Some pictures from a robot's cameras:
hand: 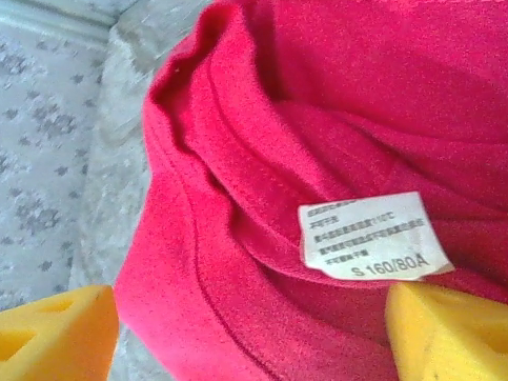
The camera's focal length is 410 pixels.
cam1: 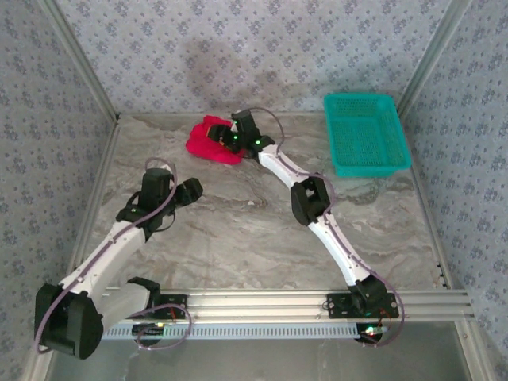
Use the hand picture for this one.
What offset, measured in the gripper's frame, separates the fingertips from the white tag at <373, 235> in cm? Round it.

3cm right; 2cm up; 0cm forward

